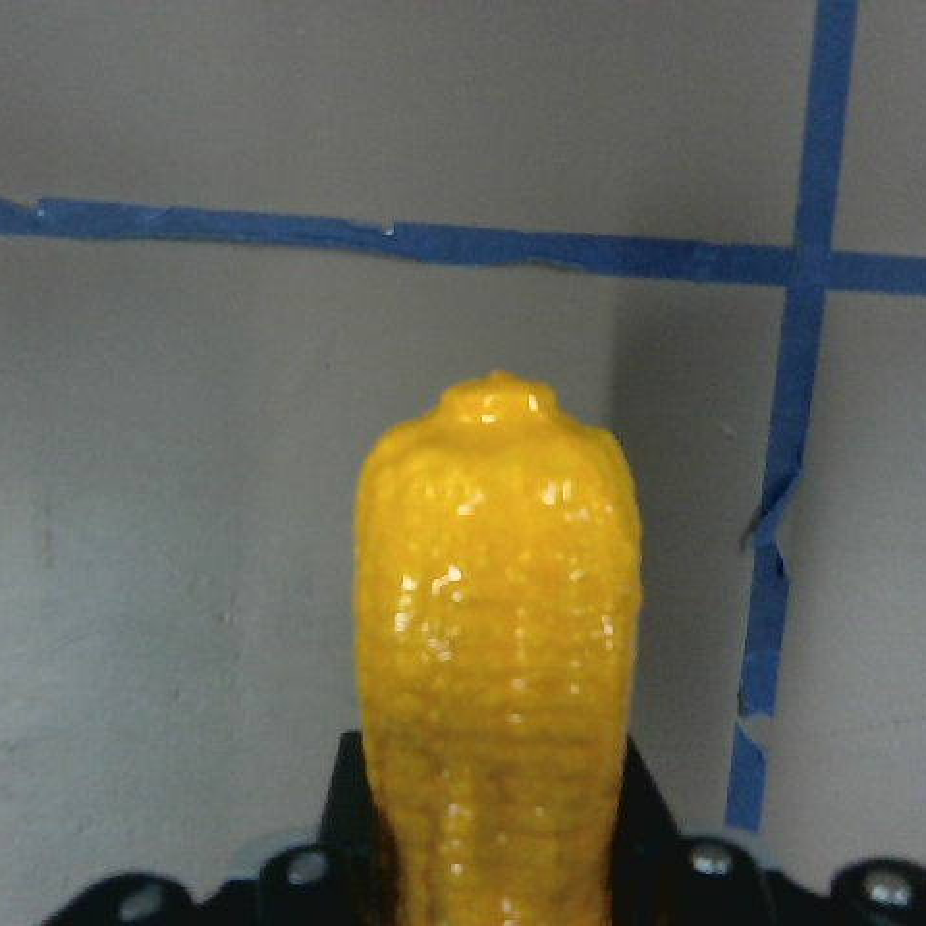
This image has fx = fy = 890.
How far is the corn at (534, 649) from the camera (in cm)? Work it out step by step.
Actual size ≈ 4.1 cm
Opposite edges: (355, 649), (635, 649)
Size in the image = 635 − 355 = 280 px
Depth = focal length × actual size / size in the image = 890 × 4.1 / 280 = 13.0 cm
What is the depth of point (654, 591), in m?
0.241
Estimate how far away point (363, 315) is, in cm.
23.2
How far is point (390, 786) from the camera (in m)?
0.130
